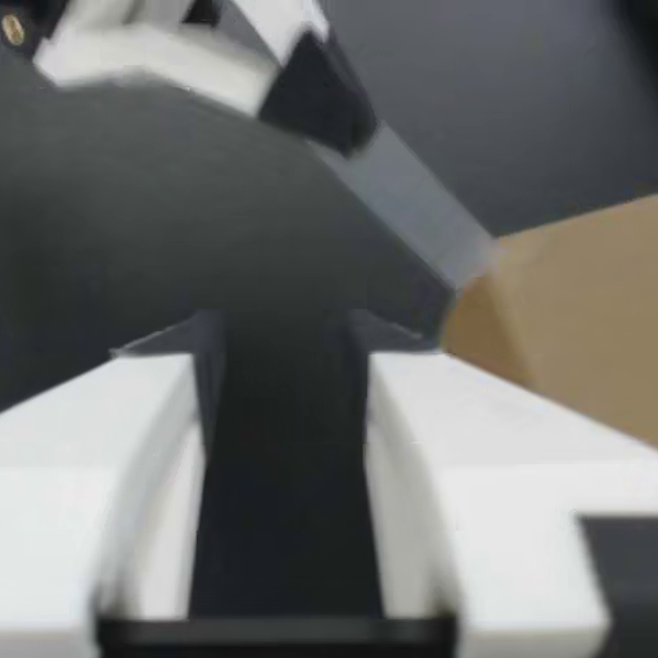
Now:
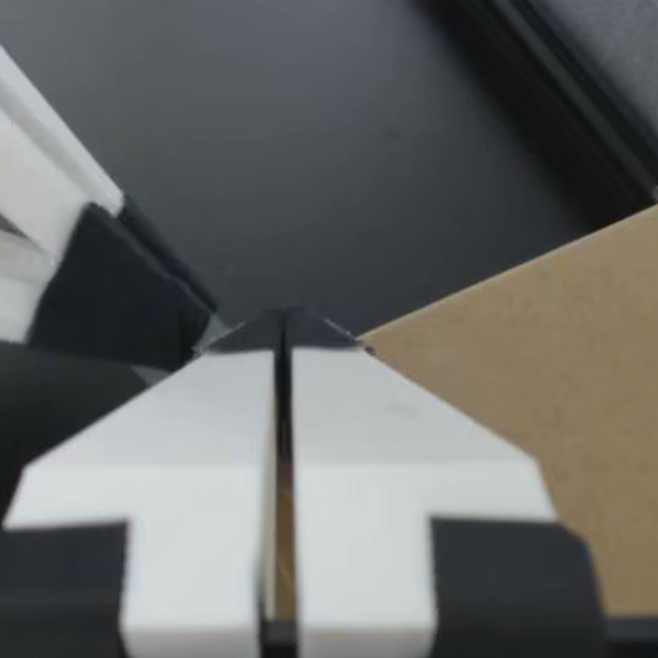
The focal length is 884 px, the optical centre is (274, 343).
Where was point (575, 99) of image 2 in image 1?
out of view
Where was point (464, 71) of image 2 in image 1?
[655, 69]
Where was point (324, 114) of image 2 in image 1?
[540, 92]
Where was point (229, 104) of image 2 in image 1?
[468, 78]
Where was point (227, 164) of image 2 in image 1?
[463, 121]
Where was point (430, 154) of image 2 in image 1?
[619, 130]
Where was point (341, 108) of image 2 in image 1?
[553, 89]
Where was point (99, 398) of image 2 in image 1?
[358, 274]
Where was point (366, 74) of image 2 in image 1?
[576, 64]
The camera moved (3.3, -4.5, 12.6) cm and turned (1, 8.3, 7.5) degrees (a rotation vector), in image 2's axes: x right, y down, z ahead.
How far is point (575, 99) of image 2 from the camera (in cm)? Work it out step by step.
In image 1: out of view, so can't triangulate
Depth ≈ 33.7 cm
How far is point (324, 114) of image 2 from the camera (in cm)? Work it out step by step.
In image 1: (540, 92)
Lens distortion: small
Without the rotation = (540, 92) rotated by (-1, -8.3, -7.5) degrees = (372, 92)
Disparity in x = 372 - 324 = 48 px
Pixels from centre = 372 - 274 = 98 px
Depth = (focal length * move right - pixels from centre * move ahead) / disparity = (884 * 3.3 - 98 * 12.6) / 48 = (2917.2 - 1234.8) / 48 = 1682.4 / 48 = 35.1 cm
